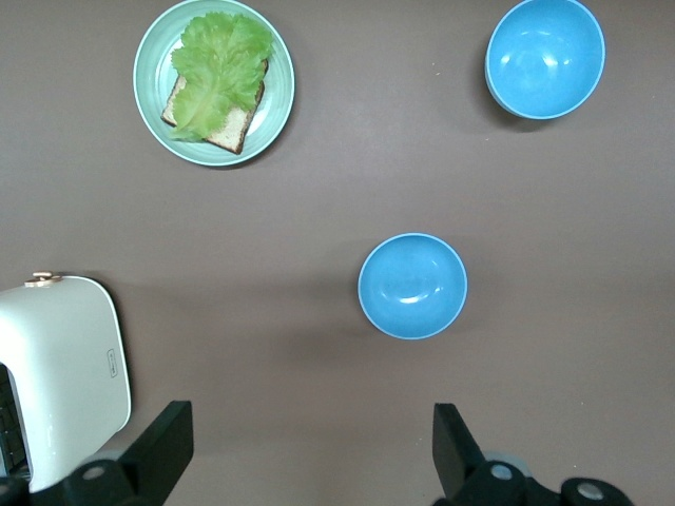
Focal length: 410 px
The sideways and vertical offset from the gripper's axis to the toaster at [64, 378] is 291 mm to the left and 94 mm down.
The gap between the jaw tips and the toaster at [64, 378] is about 408 mm.
